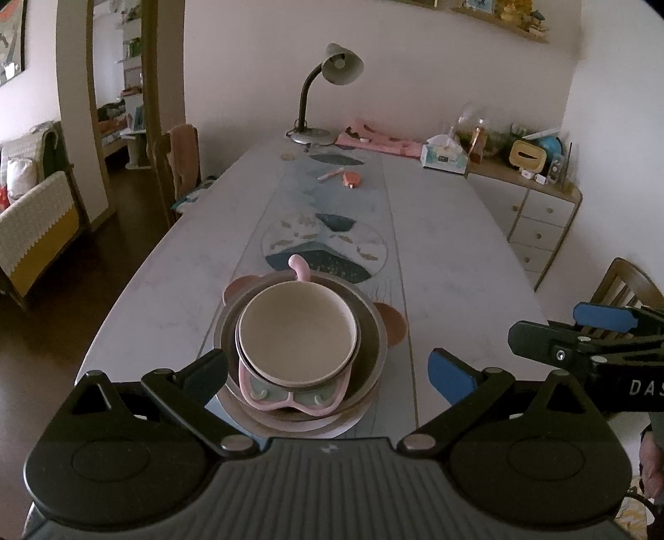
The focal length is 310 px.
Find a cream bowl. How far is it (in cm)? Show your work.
Position in the image: (298, 333)
Endpoints: (238, 334), (357, 334)
Span in the image = 357 - 238 = 119 px
Physical span ≈ 11.4 cm
Distance = focal length · physical span / span in the image = 310 · 11.4 / 119 = 29.7 cm
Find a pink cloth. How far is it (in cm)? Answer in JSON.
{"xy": [382, 141], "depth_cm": 124.6}
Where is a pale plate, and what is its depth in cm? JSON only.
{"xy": [290, 423], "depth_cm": 30.4}
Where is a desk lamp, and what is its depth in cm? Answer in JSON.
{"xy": [344, 68], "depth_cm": 90.2}
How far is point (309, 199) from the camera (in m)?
0.766
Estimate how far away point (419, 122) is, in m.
1.268
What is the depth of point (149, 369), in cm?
36.6
